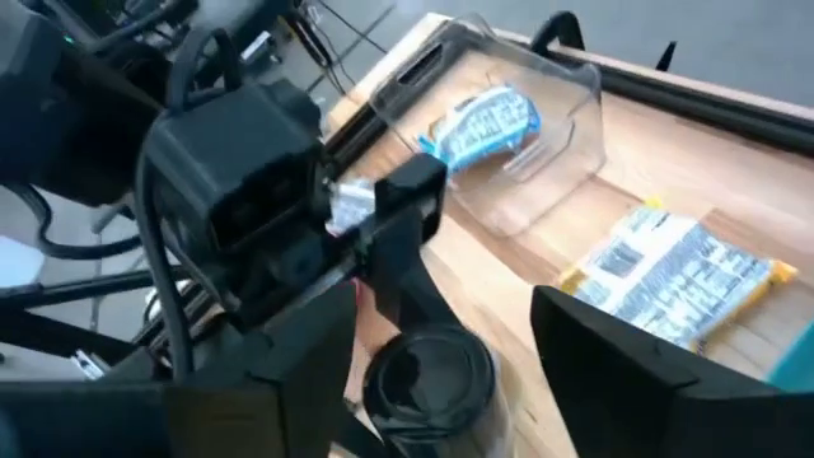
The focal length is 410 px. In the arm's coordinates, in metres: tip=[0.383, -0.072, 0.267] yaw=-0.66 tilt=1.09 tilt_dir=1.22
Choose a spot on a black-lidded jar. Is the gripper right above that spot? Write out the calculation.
Black-lidded jar: at (434, 398)
Spot straight below the gripper: (616, 455)
Offset right in the picture ≈ -0.019 m
Offset up in the picture ≈ -0.016 m, ignoring height (the point only appears above the landing spot because of the viewpoint)
Picture right, in the arm's axes = (cos(yaw), sin(yaw)) = (cos(-0.66), sin(-0.66)) = (0.790, -0.613)
Picture up, in the arm's axes = (-sin(yaw), cos(yaw)) = (0.613, 0.790)
Move = offset right × picture right + offset up × picture up = -0.019 × (0.790, -0.613) + (-0.016) × (0.613, 0.790) = (-0.025, -0.001) m
New position = tip + move = (0.383, -0.072) + (-0.025, -0.001) = (0.358, -0.073) m
Length of the move = √((-0.025)² + (-0.001)²) = 0.025 m
Lined up (within 0.02 m)? 0.025 ≥ 0.02, so no
